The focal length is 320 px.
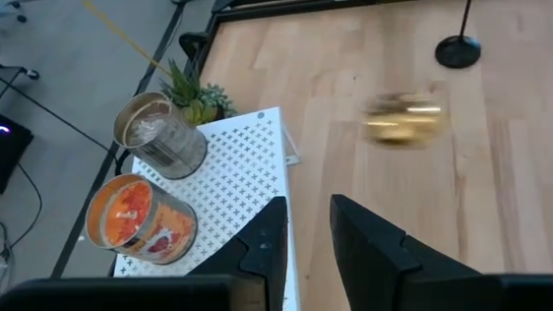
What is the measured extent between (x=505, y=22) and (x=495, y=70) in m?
0.111

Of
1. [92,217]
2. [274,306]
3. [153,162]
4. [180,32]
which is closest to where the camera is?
[274,306]

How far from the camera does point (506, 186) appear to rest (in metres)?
0.426

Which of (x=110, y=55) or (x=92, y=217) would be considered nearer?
(x=92, y=217)

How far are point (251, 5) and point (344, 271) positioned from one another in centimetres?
77.5

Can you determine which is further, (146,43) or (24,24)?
(24,24)

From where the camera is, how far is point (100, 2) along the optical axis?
2.798m

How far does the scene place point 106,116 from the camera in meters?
2.063

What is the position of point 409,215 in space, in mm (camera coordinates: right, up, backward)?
(186, -83, -444)

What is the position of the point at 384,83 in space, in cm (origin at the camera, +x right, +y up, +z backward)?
(18.9, 12.7, -55.6)

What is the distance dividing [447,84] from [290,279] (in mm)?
414

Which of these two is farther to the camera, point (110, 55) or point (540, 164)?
point (110, 55)

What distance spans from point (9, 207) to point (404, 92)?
7.779 feet

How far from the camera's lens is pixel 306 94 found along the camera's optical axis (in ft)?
1.943

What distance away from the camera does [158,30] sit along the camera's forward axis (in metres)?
2.347

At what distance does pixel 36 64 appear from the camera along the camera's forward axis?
8.584 ft

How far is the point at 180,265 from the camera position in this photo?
35.8 centimetres

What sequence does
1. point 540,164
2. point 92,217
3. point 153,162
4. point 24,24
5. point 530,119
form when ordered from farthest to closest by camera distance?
point 24,24
point 530,119
point 540,164
point 153,162
point 92,217

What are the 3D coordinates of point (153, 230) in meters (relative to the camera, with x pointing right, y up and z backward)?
(-0.117, -0.071, -0.301)

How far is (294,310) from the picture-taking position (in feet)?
0.998

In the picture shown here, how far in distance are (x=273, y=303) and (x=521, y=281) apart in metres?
0.047

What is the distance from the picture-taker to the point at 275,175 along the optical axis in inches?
14.74

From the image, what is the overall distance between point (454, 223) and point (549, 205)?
0.116 meters
